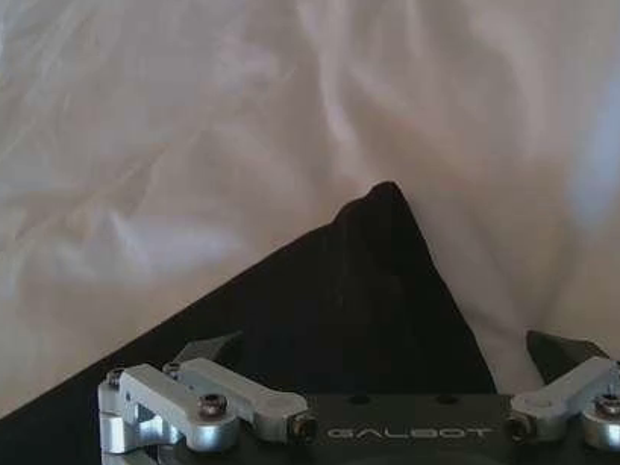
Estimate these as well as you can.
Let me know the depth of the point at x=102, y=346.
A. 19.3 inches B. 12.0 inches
B.

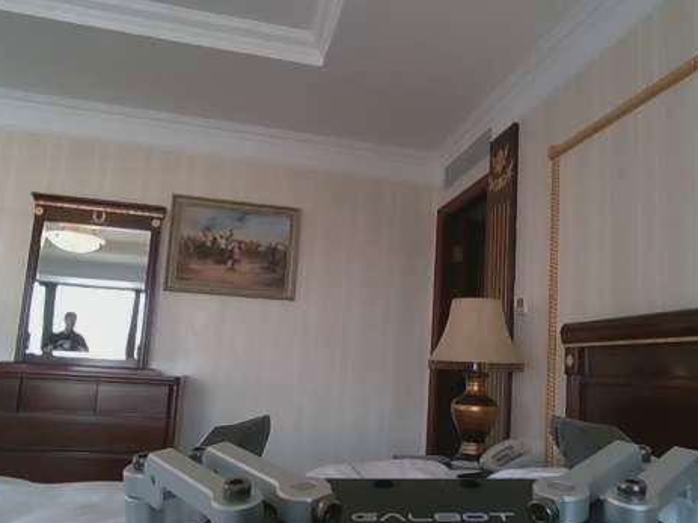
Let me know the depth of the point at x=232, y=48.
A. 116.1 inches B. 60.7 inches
A.

